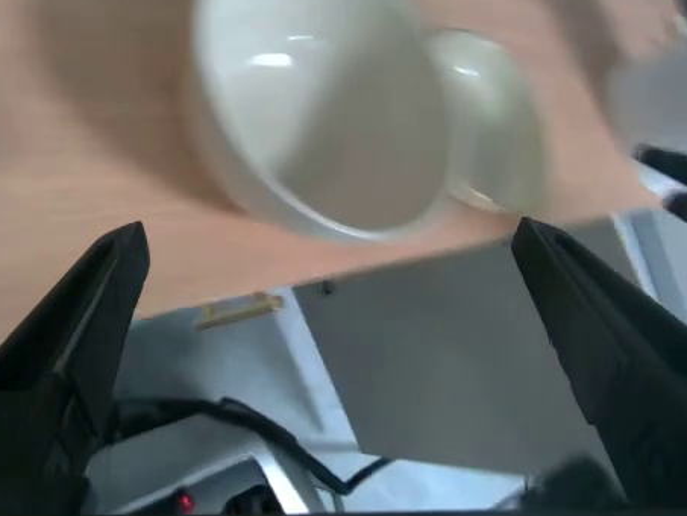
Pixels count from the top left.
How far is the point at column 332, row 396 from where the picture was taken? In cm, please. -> 118.0 cm
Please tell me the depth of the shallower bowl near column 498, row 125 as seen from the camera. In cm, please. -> 37.2 cm
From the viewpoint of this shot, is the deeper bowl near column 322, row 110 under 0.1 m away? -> no
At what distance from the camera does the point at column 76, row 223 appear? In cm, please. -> 19.2 cm
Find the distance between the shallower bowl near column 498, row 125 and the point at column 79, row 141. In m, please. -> 0.286 m
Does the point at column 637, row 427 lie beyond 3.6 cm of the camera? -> yes
